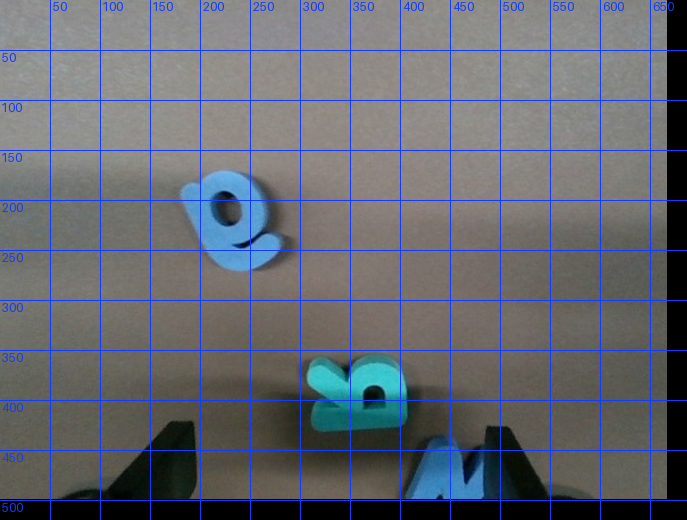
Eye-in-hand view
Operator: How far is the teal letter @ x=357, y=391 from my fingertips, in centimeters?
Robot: 2.0
